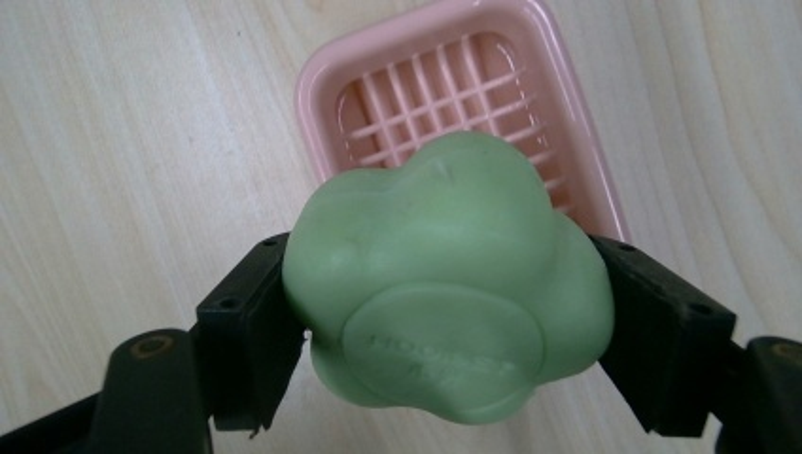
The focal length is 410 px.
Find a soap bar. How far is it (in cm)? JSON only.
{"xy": [447, 284], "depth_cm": 6.5}
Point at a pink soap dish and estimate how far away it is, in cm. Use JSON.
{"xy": [458, 67], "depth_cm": 14.5}
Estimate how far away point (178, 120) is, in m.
0.164
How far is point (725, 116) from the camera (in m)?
0.153
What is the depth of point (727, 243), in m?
0.156
